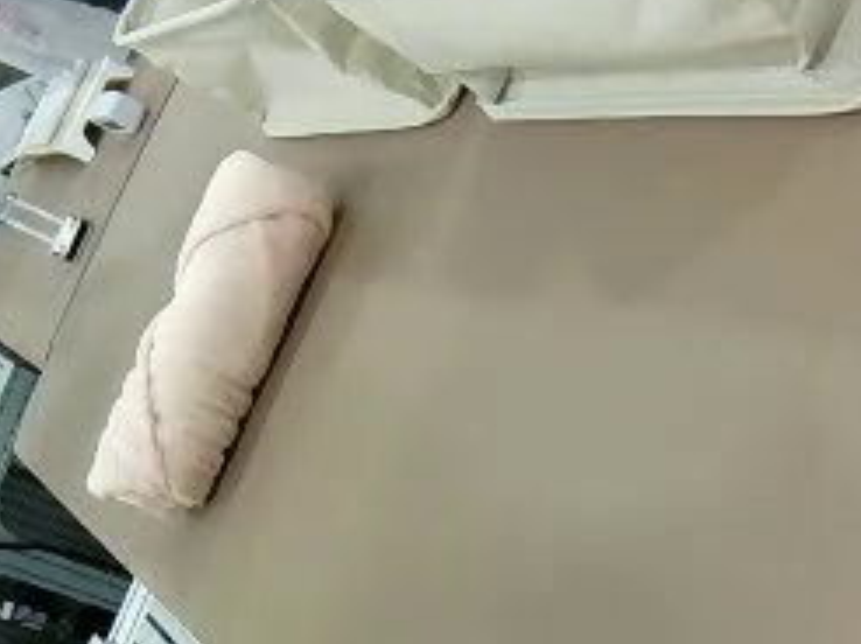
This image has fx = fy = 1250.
the white towel located at (257,232) physical width - 74 mm.
physical length of the white towel located at (257,232) - 209 mm.
the white towel located at (257,232) observed depth - 688 mm.
